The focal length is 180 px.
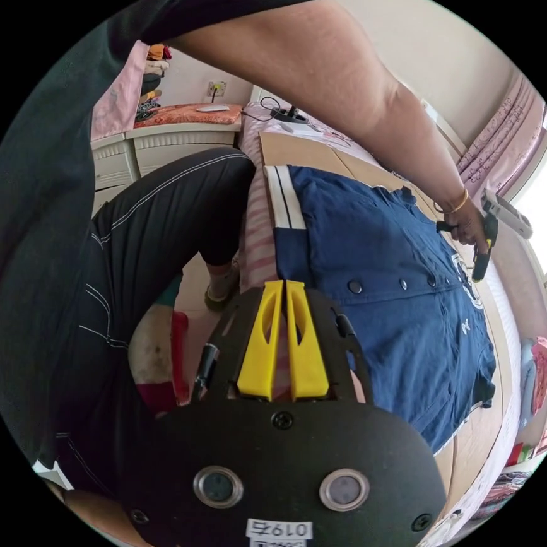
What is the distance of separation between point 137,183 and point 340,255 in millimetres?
471

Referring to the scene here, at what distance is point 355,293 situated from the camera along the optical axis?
24.6cm

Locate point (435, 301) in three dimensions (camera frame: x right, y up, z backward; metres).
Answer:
(0.348, -0.054, -0.283)

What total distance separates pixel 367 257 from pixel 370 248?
29mm

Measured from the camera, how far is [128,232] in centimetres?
30.1

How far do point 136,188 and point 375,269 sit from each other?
53.1 cm

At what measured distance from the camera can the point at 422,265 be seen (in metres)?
0.330

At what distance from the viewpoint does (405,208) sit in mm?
480

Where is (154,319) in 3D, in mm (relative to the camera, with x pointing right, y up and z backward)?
(-291, -106, -369)

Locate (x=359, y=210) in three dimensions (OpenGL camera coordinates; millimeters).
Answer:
(195, 147, -368)

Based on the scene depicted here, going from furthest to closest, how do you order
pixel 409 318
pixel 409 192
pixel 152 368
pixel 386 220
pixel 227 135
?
pixel 227 135, pixel 409 192, pixel 386 220, pixel 152 368, pixel 409 318

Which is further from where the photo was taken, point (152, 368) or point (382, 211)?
point (382, 211)

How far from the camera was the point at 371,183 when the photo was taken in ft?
1.727

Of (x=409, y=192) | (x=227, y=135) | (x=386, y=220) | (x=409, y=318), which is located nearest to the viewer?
(x=409, y=318)

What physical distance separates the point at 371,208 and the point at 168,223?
0.480 metres

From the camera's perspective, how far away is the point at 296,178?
365mm

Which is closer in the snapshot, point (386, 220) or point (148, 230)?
point (148, 230)

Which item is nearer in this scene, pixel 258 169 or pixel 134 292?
pixel 134 292

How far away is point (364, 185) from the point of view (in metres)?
0.456

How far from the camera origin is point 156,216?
13.06 inches

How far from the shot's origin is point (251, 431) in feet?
0.128

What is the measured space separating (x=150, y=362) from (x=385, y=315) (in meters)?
0.482

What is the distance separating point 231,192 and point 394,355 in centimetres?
47.4
